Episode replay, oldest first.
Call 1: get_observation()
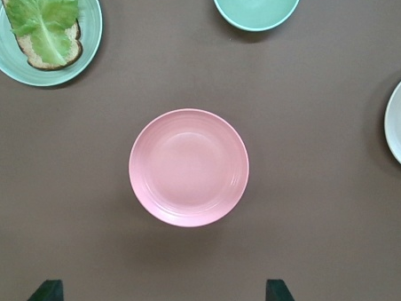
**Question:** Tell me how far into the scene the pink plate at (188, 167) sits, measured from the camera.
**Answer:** approx. 58.8 cm

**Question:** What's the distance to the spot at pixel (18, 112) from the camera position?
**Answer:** approx. 57.3 cm

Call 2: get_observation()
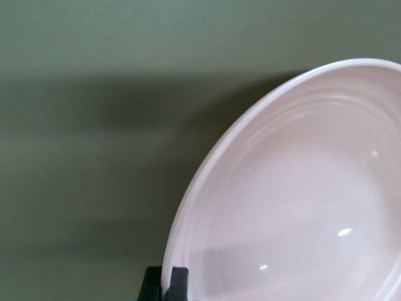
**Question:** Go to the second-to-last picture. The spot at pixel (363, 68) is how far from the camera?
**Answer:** approx. 58.0 cm

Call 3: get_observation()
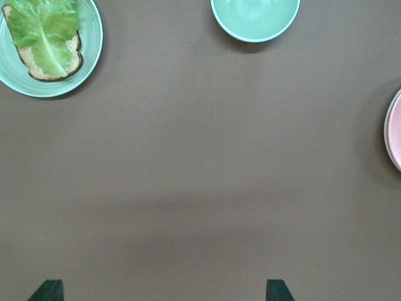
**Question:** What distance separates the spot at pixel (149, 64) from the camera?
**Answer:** approx. 57.3 cm

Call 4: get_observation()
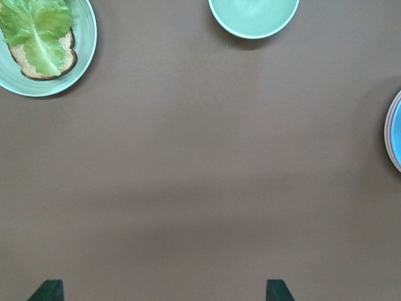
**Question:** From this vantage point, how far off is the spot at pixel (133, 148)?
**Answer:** approx. 57.1 cm

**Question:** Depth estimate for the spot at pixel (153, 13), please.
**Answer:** approx. 55.0 cm

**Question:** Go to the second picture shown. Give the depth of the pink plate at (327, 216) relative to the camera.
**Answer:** approx. 20.8 cm

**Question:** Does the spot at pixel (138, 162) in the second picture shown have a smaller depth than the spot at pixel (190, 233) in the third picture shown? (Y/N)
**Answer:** Y

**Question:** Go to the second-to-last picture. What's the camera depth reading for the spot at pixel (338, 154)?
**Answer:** approx. 59.5 cm

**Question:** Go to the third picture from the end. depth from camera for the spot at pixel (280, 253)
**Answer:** approx. 20.7 cm

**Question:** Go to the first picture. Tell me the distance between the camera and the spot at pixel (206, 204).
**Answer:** approx. 58.9 cm

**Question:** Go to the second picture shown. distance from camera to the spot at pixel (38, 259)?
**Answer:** approx. 20.2 cm

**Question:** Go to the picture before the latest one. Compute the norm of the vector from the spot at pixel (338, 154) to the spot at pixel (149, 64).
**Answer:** approx. 35.4 cm

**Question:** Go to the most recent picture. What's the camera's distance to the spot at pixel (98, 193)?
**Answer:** approx. 57.7 cm

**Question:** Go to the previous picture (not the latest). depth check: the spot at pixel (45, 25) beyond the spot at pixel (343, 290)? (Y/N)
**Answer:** N

